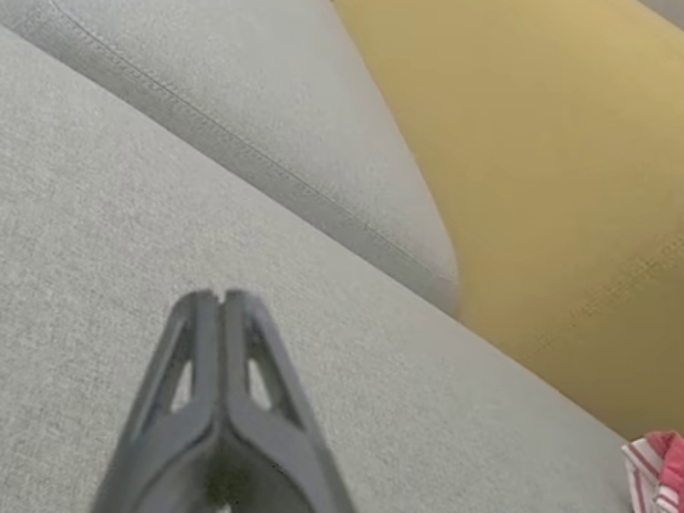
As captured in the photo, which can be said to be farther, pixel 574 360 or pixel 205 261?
pixel 574 360

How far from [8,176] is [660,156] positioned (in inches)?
27.29

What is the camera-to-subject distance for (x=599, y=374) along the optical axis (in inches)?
32.53

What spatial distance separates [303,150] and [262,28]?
0.182 metres

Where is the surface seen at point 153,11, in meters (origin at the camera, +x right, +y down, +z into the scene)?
(-0.163, -0.214, 0.634)

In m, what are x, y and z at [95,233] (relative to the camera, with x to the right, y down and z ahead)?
(-0.102, -0.010, 0.300)

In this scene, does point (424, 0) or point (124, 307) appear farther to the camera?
point (424, 0)

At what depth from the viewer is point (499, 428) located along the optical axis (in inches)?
18.20

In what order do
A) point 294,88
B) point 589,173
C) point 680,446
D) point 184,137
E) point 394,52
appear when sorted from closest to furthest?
point 680,446, point 184,137, point 294,88, point 589,173, point 394,52

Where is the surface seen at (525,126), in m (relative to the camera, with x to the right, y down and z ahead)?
(0.222, -0.161, 0.970)

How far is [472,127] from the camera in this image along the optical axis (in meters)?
1.046

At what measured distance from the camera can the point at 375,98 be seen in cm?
105.6

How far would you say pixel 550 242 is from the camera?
843 millimetres

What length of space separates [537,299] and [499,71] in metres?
0.388

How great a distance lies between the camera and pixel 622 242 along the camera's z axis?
0.789m

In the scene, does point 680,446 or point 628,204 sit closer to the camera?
point 680,446

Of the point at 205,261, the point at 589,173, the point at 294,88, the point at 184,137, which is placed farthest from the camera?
the point at 589,173

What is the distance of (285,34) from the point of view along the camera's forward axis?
853 mm

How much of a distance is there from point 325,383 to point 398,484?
0.177 feet

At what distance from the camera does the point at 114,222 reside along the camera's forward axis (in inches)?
12.44

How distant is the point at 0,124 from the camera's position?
308 mm

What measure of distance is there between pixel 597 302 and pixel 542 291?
2.17 inches

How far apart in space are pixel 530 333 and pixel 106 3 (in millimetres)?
534
